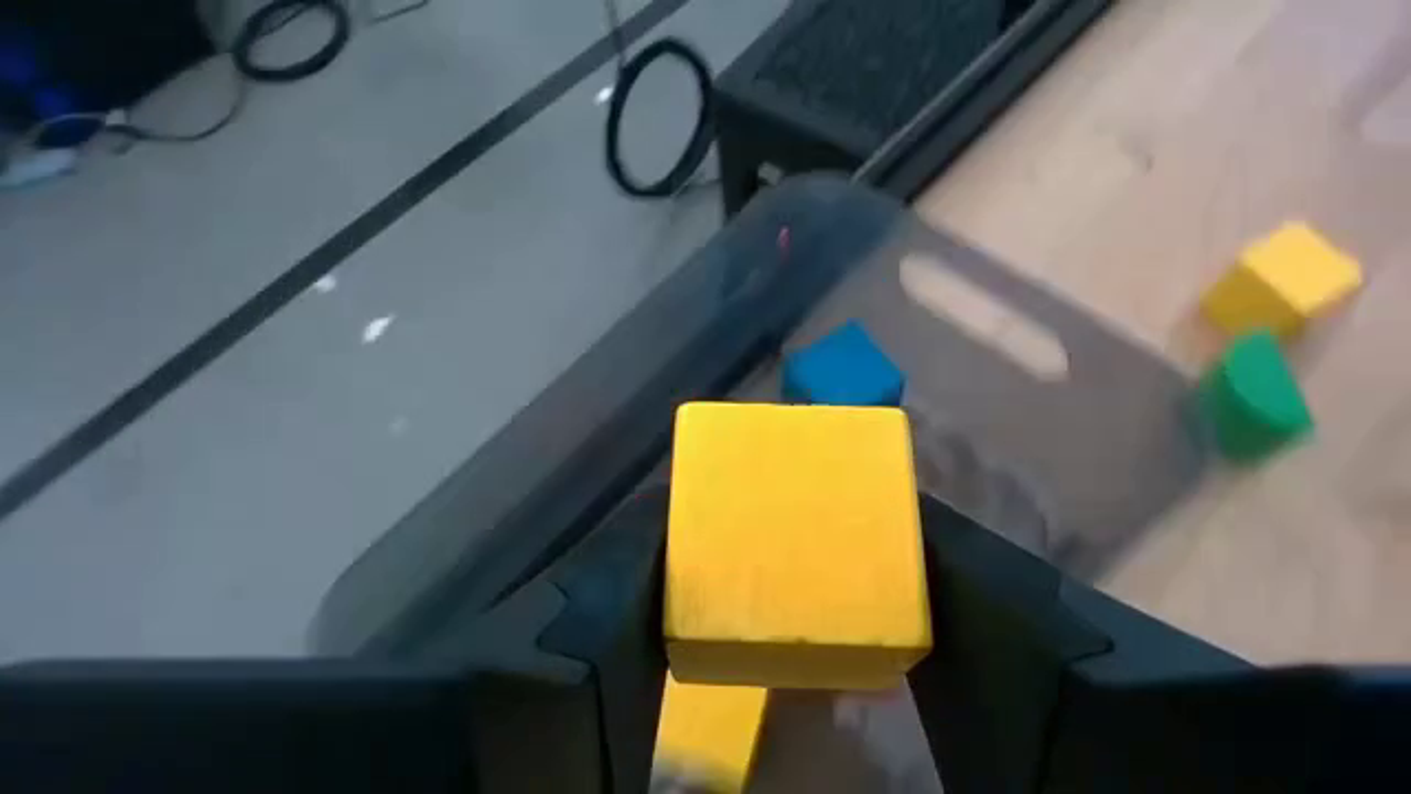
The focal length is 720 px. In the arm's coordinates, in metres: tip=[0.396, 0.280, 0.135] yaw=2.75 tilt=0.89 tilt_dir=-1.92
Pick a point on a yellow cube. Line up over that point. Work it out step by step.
Yellow cube: pixel (792, 537)
Going straight down, the gripper lands at: (777, 528)
Error right in the picture ≈ 0.001 m
Error up in the picture ≈ -0.010 m
Picture right, in the arm's axes = (cos(yaw), sin(yaw)) = (cos(2.75), sin(2.75)) = (-0.924, 0.382)
Picture up, in the arm's axes = (-sin(yaw), cos(yaw)) = (-0.382, -0.924)
Move = error right * picture right + error up * picture up = 0.001 * (-0.924, 0.382) + (-0.010) * (-0.382, -0.924) = (0.003, 0.010) m
Goal = tip + move = (0.396, 0.280) + (0.003, 0.010) = (0.399, 0.290) m
Distance to move = sqrt(0.003^2 + 0.010^2) = 0.010 m
Lined up before moving (within 0.02 m)? 0.010 < 0.02, so yes
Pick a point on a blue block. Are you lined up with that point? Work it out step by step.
Blue block: pixel (841, 367)
Going straight down, the gripper lands at: (777, 528)
Error right in the picture ≈ 0.027 m
Error up in the picture ≈ 0.094 m
Picture right, in the arm's axes = (cos(yaw), sin(yaw)) = (cos(2.75), sin(2.75)) = (-0.924, 0.382)
Picture up, in the arm's axes = (-sin(yaw), cos(yaw)) = (-0.382, -0.924)
Move = error right * picture right + error up * picture up = 0.027 * (-0.924, 0.382) + 0.094 * (-0.382, -0.924) = (-0.061, -0.077) m
Goal = tip + move = (0.396, 0.280) + (-0.061, -0.077) = (0.335, 0.203) m
Distance to move = sqrt((-0.061)^2 + (-0.077)^2) = 0.098 m
Lined up (within 0.02 m)? 0.098 >= 0.02, so no
